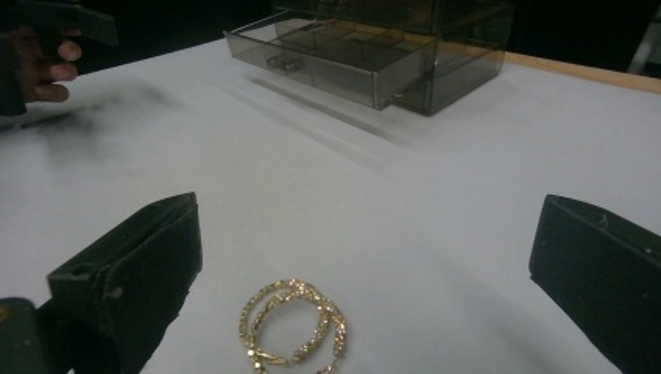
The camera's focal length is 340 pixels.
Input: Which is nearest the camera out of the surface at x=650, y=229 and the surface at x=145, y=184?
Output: The nearer one is the surface at x=650, y=229.
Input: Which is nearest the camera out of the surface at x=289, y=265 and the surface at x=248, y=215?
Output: The nearer one is the surface at x=289, y=265.
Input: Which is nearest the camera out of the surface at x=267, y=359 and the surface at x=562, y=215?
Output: The nearer one is the surface at x=562, y=215.
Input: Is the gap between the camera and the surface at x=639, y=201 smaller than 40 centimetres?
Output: Yes
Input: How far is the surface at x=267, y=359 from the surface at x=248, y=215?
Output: Close to 9.9 centimetres.
